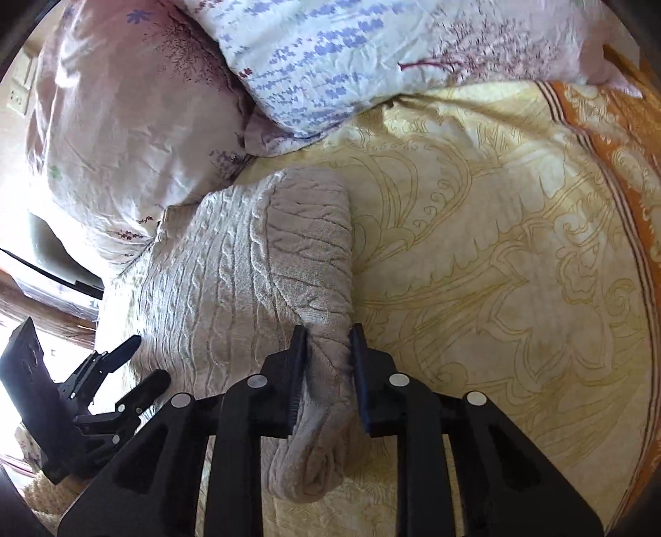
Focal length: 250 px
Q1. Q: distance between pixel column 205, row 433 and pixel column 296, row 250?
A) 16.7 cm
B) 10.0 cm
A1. B

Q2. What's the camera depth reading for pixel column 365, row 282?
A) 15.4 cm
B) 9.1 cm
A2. A

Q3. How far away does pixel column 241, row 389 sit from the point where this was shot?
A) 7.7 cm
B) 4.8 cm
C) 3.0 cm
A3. A

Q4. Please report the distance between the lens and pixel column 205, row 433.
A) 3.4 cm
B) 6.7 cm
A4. B

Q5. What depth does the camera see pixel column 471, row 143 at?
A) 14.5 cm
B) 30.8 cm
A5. A

